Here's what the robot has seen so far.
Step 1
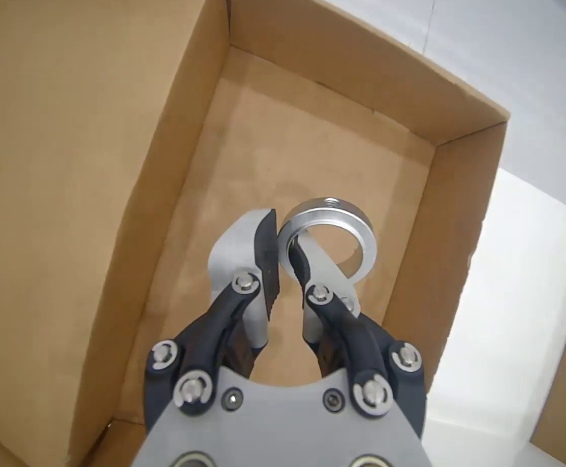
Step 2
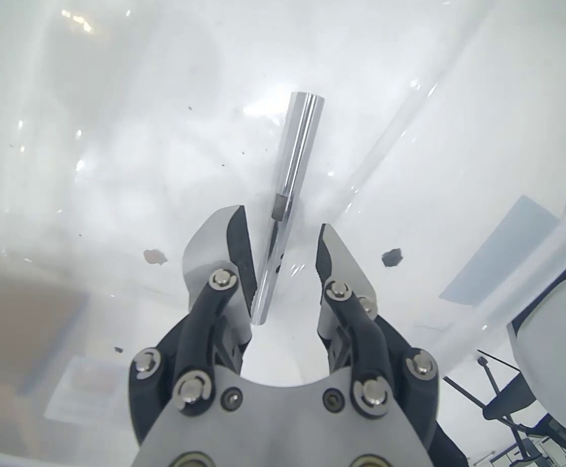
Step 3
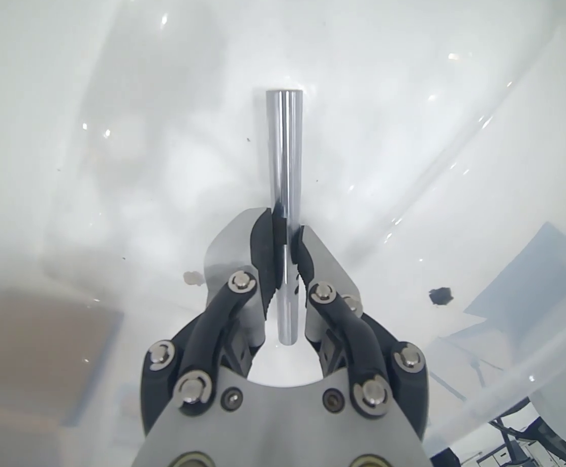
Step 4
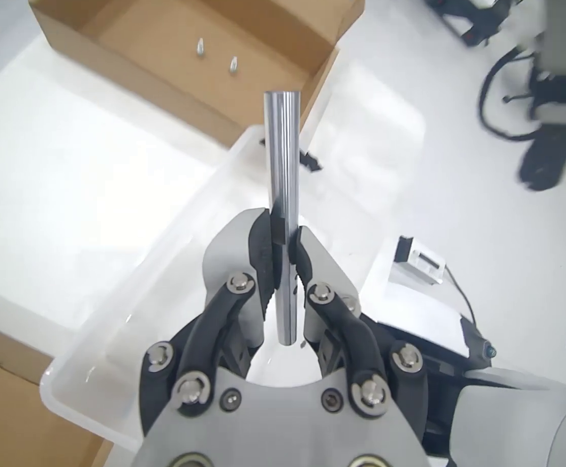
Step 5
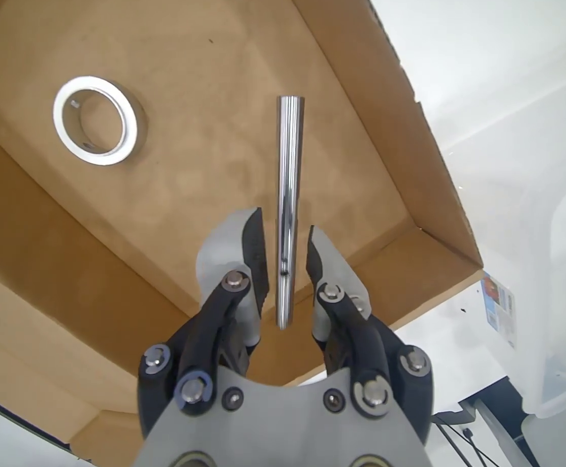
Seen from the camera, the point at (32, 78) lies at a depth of 136mm.
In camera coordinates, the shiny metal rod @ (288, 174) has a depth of 119mm.
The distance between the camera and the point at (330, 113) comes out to 163mm.
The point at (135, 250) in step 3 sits 136mm from the camera.
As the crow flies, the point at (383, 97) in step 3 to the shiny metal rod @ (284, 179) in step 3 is 65mm.
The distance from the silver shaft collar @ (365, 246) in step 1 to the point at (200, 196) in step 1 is 135mm.
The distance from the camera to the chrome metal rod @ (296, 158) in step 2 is 138mm.
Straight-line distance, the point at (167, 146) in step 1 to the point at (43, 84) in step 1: 80mm.
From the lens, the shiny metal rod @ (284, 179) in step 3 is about 122mm away.
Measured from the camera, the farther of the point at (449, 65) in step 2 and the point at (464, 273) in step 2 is the point at (464, 273) in step 2.
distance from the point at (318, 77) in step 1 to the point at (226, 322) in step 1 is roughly 211mm
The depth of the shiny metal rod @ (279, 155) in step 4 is 116mm.
